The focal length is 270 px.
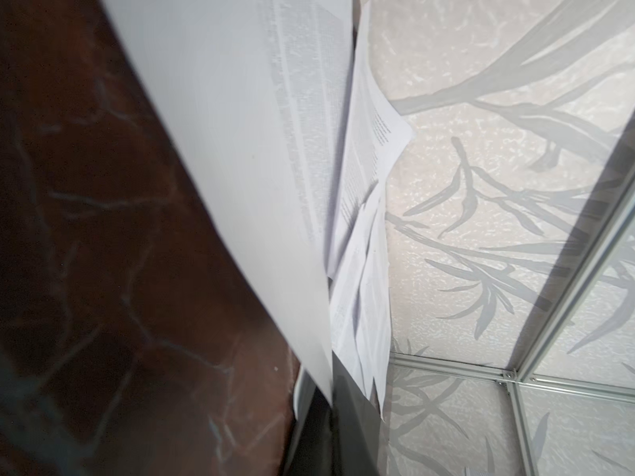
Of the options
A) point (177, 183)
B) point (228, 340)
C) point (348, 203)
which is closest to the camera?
point (177, 183)

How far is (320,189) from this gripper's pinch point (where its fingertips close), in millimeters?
137

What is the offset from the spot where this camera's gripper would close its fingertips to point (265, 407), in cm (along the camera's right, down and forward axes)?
(-3.1, 2.9, 4.2)

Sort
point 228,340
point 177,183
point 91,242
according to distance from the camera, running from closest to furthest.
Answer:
point 91,242
point 177,183
point 228,340

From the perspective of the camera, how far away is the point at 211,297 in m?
0.100

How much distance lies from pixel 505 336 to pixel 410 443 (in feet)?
1.324

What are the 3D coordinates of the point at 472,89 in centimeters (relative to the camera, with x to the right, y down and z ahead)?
(22.4, -20.0, 37.1)

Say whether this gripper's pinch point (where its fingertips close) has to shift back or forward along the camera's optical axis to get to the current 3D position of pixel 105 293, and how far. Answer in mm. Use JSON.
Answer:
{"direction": "back", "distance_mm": 26}

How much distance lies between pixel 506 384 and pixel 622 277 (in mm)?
467

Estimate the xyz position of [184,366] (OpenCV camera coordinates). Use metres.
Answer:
(-0.043, 0.039, 0.090)

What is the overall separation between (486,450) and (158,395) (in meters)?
0.977

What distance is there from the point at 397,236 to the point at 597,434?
0.783 metres

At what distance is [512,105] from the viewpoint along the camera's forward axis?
368mm

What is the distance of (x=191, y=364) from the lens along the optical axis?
0.304 feet

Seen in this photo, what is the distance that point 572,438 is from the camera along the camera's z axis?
69.2cm

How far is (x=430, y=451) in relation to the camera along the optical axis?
754mm

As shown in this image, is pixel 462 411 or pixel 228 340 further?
pixel 462 411

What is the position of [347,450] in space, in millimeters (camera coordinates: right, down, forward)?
(7, 46, 61)

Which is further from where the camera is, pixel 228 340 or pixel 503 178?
pixel 503 178

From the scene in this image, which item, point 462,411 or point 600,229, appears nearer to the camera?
point 600,229

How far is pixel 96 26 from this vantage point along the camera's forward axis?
0.065 metres

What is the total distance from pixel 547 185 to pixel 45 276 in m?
0.583

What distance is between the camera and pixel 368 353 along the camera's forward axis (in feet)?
1.297

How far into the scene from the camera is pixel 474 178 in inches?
17.90

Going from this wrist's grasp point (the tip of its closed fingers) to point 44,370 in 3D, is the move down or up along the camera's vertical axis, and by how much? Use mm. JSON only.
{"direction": "up", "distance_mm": 25}

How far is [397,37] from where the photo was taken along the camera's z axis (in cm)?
35.6

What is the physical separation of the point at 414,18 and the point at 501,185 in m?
0.290
